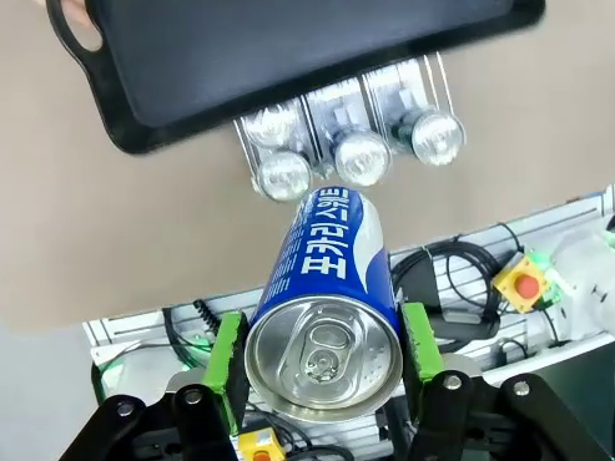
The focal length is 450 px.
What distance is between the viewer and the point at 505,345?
0.799 meters

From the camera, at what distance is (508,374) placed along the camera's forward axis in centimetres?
75.6

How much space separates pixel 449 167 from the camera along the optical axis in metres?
0.551

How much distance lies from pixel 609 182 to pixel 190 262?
61.2 cm

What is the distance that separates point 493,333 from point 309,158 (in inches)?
18.38

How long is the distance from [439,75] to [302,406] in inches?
18.81

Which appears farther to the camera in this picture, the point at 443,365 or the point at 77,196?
the point at 77,196

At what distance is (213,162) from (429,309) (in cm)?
45.0

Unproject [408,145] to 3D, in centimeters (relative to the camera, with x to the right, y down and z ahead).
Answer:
(9.9, -8.3, 42.9)

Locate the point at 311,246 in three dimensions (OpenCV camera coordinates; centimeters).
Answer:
(0.1, 0.6, 16.3)

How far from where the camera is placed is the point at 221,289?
597 mm

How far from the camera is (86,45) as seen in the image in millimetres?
340

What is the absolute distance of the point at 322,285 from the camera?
13.6cm

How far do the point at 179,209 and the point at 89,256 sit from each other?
0.154 m

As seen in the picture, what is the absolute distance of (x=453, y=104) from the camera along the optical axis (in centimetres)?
52.7

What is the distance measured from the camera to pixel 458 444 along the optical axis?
0.274ft

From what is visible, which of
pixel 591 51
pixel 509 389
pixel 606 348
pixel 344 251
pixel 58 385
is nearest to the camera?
pixel 509 389

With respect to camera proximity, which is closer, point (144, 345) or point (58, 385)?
point (144, 345)

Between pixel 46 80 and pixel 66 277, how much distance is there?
0.280m

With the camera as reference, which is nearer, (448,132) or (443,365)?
(443,365)

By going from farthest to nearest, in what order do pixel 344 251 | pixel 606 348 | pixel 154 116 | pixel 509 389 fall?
pixel 606 348 → pixel 154 116 → pixel 344 251 → pixel 509 389

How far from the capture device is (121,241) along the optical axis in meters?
0.571

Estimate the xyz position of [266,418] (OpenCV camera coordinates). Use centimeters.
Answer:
(-7.6, 36.0, 81.3)
